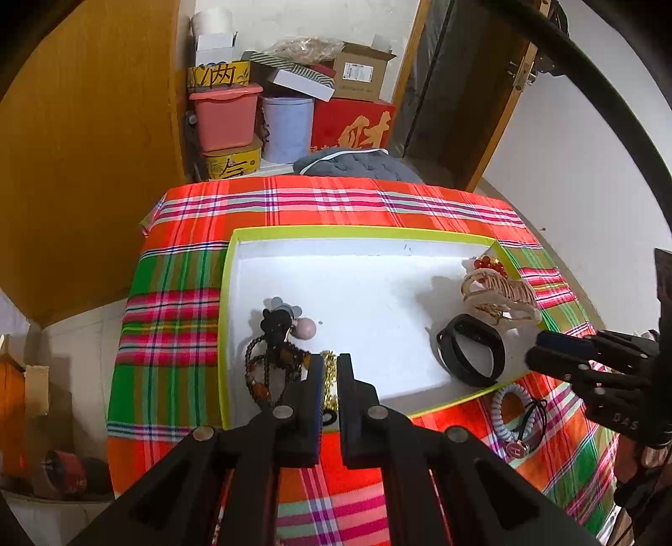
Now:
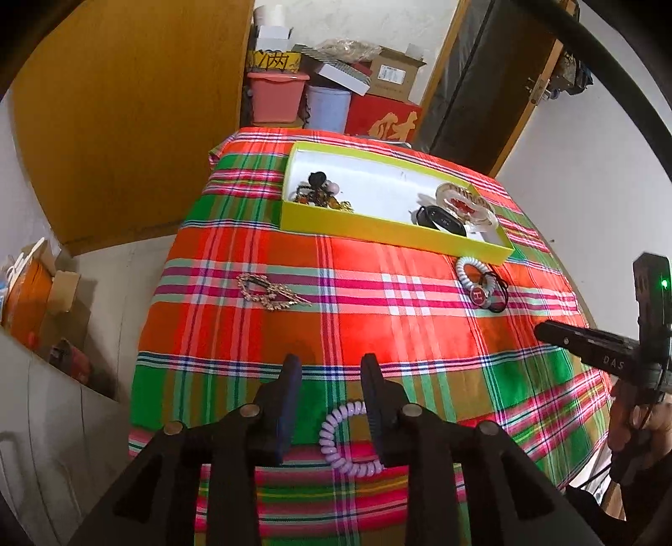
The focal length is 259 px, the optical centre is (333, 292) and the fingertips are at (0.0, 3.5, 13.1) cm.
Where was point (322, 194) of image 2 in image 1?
[288, 355]
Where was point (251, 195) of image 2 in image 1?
[181, 359]
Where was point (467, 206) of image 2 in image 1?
[504, 306]
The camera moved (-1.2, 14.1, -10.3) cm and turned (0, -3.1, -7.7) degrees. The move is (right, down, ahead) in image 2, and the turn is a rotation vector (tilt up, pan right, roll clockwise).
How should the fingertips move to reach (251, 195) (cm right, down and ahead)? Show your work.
Same point in image 1: (181, 359)
Lens distortion: too large to triangulate
Estimated depth ~ 26.4 cm
Right of the camera ~ -9.1 cm
Down from the camera ~ -10.9 cm
From the fingertips = (right, down, depth) - fingertips = (-9.1, -10.9, 26.4) - (0.0, 3.5, 13.1) = (-9.1, -14.4, 13.3) cm
Is that point where the fingertips would close? no
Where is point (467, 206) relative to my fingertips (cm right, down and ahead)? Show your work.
Same point in image 1: (504, 306)
Lens distortion: too large to triangulate
Estimated depth ~ 28.2 cm
Right of the camera ~ 17.0 cm
Down from the camera ~ -10.9 cm
From the fingertips = (right, down, depth) - fingertips = (17.0, -10.9, 28.2) - (0.0, 3.5, 13.1) = (17.0, -14.4, 15.1) cm
Is that point where the fingertips would close? no
